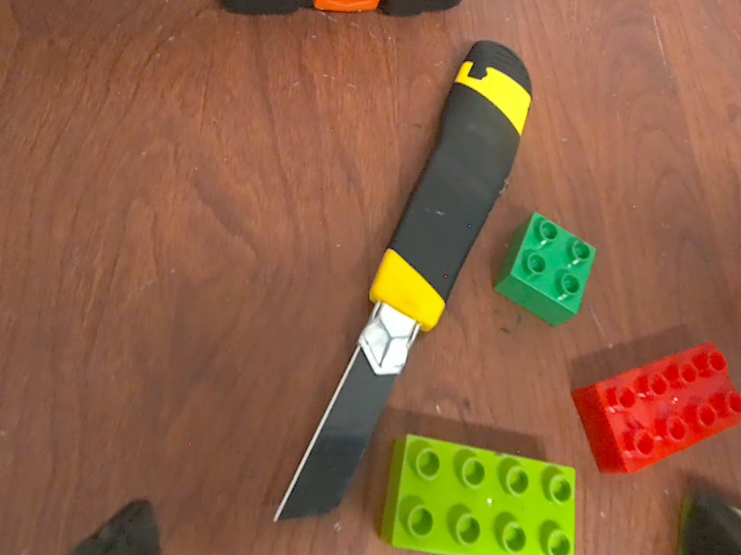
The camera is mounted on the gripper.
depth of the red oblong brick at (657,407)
~212 millimetres
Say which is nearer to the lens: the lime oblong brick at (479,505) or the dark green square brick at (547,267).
The lime oblong brick
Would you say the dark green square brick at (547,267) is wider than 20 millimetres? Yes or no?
Yes
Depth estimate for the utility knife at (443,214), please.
~221 millimetres
